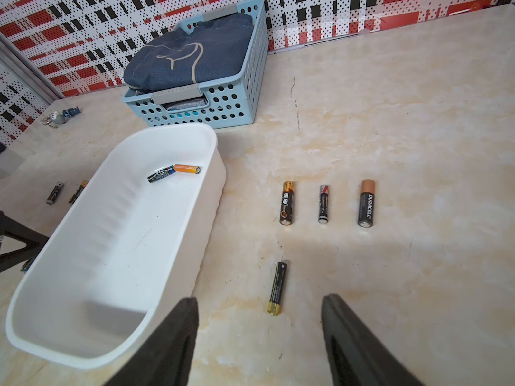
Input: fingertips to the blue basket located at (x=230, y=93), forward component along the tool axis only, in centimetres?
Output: 27.8 cm
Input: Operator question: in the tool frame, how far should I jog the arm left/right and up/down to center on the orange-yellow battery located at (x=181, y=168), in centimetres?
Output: left by 11.9 cm; down by 3.1 cm
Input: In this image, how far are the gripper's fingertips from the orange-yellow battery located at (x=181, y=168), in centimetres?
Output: 27.5 cm
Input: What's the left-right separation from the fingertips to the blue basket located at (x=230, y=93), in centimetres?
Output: left by 4.2 cm
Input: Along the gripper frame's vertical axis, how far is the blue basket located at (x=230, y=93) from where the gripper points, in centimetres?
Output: up by 6.5 cm
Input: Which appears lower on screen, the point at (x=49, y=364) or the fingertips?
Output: the point at (x=49, y=364)
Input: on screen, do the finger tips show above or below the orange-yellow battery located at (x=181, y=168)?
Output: below
